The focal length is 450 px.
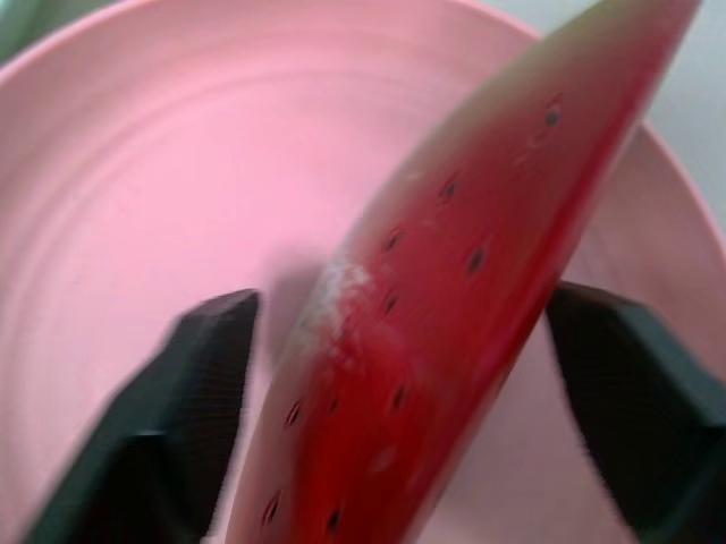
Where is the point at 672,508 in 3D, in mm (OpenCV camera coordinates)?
(46, 34, 64)

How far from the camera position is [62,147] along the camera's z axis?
4.41 inches

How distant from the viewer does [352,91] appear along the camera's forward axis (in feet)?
0.429

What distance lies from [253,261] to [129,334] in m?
0.036

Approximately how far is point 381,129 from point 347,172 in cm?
1.7

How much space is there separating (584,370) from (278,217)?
0.271 ft

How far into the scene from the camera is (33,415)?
0.337ft

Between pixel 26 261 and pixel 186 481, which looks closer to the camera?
pixel 186 481

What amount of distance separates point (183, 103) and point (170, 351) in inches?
3.16

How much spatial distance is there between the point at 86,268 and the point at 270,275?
0.046 m

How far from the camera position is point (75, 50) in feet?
0.345

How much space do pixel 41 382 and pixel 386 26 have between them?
0.131 m

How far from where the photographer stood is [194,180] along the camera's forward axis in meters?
0.121

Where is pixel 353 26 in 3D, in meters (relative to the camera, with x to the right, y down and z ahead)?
(-0.001, -0.072, 0.130)

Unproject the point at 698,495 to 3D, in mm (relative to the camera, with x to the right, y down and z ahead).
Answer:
(47, 31, 61)

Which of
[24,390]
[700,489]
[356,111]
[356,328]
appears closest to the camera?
[700,489]

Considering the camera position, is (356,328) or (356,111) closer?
(356,328)

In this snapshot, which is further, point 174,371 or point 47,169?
point 47,169

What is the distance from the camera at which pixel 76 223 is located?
112 millimetres

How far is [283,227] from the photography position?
0.402ft

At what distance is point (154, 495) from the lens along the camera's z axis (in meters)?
0.061

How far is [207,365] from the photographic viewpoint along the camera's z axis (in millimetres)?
70

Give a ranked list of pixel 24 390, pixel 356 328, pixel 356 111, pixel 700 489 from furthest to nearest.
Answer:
1. pixel 356 111
2. pixel 24 390
3. pixel 356 328
4. pixel 700 489
